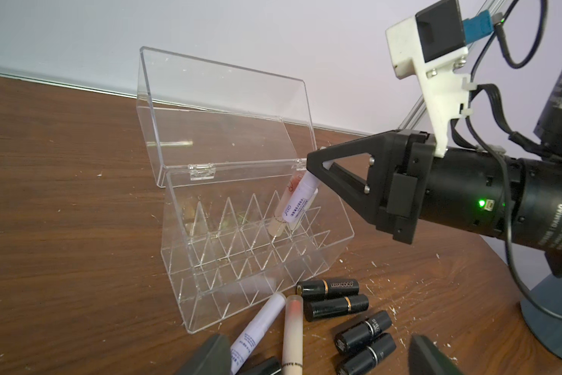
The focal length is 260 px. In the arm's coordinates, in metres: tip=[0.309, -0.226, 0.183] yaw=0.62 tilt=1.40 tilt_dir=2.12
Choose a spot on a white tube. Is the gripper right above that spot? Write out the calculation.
White tube: pixel (243, 346)
Where the gripper would land: below the picture
Gap right in the picture ≈ -0.001 m
Gap up in the picture ≈ 0.056 m
Picture right, in the arm's axes = (cos(yaw), sin(yaw)) = (cos(0.62), sin(0.62)) = (0.814, 0.581)
Picture up, in the arm's axes = (-sin(yaw), cos(yaw)) = (-0.581, 0.814)
Move = gap right · picture right + gap up · picture up = -0.001 · (0.814, 0.581) + 0.056 · (-0.581, 0.814) = (-0.033, 0.045) m
Goal = tip + move = (0.309, -0.226) + (-0.033, 0.045) = (0.276, -0.181) m
Distance to move = √((-0.033)² + 0.045²) = 0.056 m
Lined up (within 0.02 m)? 0.056 ≥ 0.02, so no
